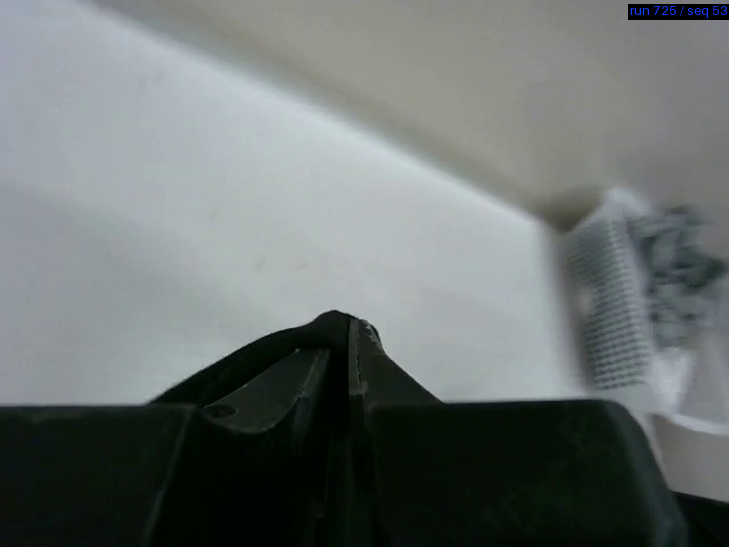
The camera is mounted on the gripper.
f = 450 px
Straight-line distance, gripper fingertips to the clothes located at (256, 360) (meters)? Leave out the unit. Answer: 0.047
